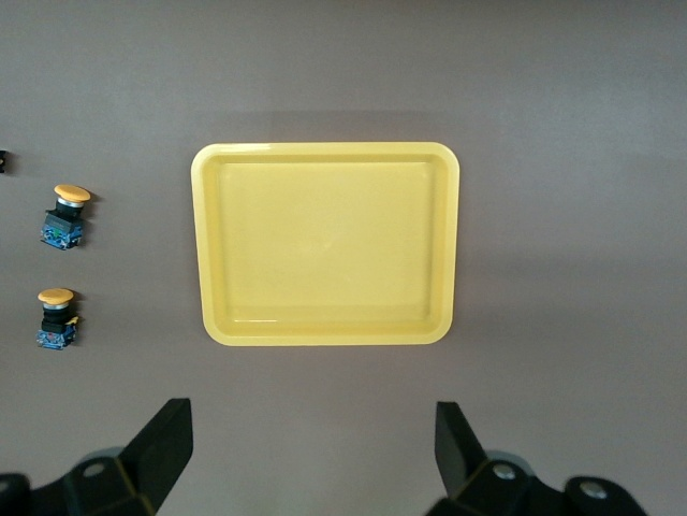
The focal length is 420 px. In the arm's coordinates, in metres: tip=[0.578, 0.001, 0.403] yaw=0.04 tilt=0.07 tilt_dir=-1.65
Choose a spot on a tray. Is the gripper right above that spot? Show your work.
Tray: at (325, 241)
Spot straight below the gripper: (337, 249)
Error right in the image ≈ -0.016 m
Error up in the image ≈ 0.011 m
Image right, in the arm's axes = (cos(yaw), sin(yaw)) = (cos(0.04), sin(0.04)) = (0.999, 0.040)
Image up, in the arm's axes = (-sin(yaw), cos(yaw)) = (-0.040, 0.999)
Move = error right × image right + error up × image up = -0.016 × (0.999, 0.040) + 0.011 × (-0.040, 0.999) = (-0.016, 0.010) m
New position = tip + move = (0.578, 0.001) + (-0.016, 0.010) = (0.562, 0.011) m
Distance to move = √((-0.016)² + 0.010²) = 0.019 m
Lined up (within 0.02 m)? 0.019 < 0.02, so yes
